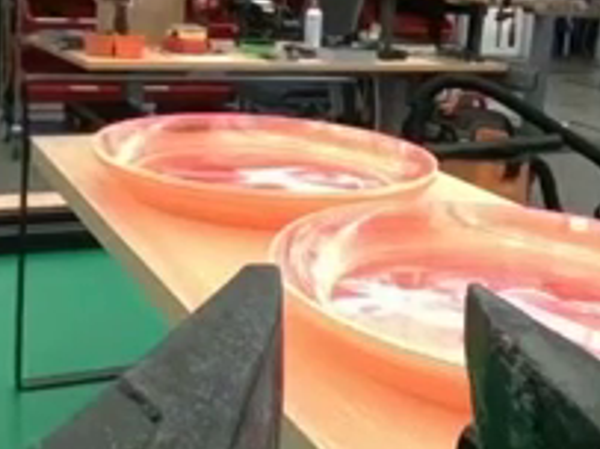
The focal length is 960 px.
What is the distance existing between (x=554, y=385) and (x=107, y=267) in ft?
2.245

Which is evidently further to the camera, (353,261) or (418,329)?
(353,261)

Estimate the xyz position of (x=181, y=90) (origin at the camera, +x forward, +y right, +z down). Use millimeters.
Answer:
(3313, -416, -473)

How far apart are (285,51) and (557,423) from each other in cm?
340.3

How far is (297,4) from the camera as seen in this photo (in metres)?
4.249

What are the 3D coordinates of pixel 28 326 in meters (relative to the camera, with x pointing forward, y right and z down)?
(0.626, -0.177, 0.065)

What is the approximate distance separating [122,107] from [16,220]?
2.552m

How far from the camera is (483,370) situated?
0.099m

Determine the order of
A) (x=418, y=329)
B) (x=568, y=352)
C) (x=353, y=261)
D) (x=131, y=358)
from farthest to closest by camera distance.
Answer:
(x=131, y=358) → (x=353, y=261) → (x=418, y=329) → (x=568, y=352)

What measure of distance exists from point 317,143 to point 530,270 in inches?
7.94

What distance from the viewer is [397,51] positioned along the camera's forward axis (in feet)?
11.922

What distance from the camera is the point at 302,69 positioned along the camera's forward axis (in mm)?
3168

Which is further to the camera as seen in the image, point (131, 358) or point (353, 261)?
point (131, 358)

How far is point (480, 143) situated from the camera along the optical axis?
318.9 cm

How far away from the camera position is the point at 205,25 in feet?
11.348

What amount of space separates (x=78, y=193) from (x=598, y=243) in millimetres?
213

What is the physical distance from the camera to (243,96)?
3517 mm

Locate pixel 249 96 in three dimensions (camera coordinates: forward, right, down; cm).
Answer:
(355.3, -19.1, -48.5)

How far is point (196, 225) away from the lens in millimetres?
380

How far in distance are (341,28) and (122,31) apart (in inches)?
36.64

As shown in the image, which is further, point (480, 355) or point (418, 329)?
point (418, 329)

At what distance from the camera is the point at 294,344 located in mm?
275

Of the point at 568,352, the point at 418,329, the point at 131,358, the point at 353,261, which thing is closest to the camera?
the point at 568,352
